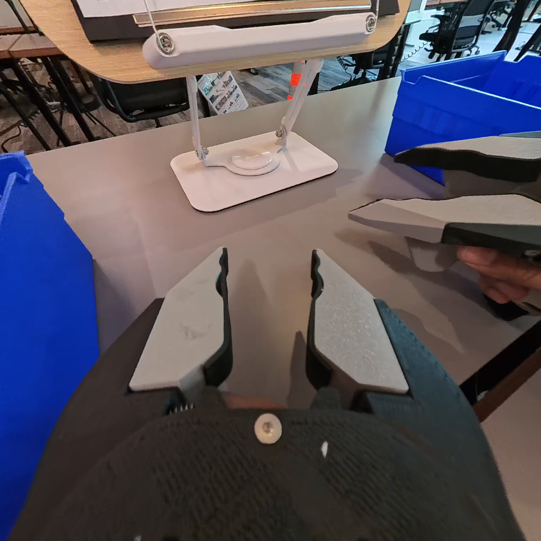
What's the camera depth reading for the spot at (456,154) (centimeters)? Answer in JSON. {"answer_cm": 16.5}
How much distance separates the camera from the spot at (154,20) (centimeters)? Answer in JSON. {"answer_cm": 16.7}
Could you figure out which of the spot at (249,175) and the spot at (5,144) is farther away? Answer in JSON. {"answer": "spot at (5,144)"}
From this vantage point, how far off is the spot at (531,387) (centimeters)? Answer in JSON. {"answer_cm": 15.9}
distance camera the spot at (452,137)
(Unit: centimeters) Answer in JSON. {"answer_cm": 27.3}
Report the depth value at the spot at (517,141). (Unit: centimeters) Answer in JSON. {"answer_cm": 14.8}
Report the point-to-point distance between the spot at (517,141) and the spot at (456,154). (Unit: centimeters) Answer in JSON. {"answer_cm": 3.1}
